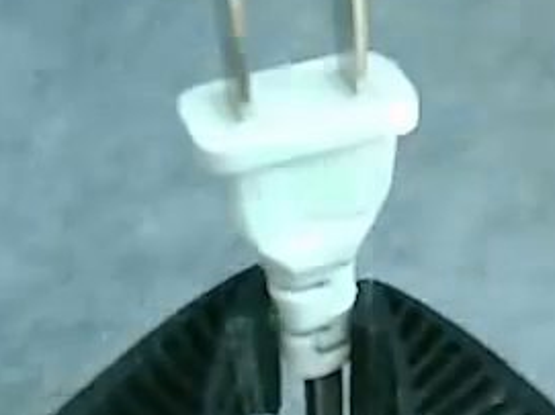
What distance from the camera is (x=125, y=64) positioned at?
0.628 ft

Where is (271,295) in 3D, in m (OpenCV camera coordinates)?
(-0.001, 0.011, 0.122)

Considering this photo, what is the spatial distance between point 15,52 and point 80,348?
0.06 metres

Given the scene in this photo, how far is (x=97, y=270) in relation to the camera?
0.20 meters

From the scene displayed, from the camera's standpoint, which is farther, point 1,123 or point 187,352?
point 1,123

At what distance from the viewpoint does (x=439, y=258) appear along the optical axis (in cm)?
22.1

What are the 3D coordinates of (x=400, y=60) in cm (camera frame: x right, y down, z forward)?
(2.8, -3.3, 20.6)

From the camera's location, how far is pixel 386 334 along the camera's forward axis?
4.54 inches

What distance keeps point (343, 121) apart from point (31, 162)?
0.337ft

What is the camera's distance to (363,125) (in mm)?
107

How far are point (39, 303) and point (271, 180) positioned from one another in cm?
10.5

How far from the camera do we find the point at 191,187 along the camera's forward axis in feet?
0.66

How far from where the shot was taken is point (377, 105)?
107 millimetres

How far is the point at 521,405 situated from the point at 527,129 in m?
0.13

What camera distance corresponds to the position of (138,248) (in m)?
0.20

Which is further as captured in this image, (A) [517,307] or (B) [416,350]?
(A) [517,307]

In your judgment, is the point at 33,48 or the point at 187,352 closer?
the point at 187,352
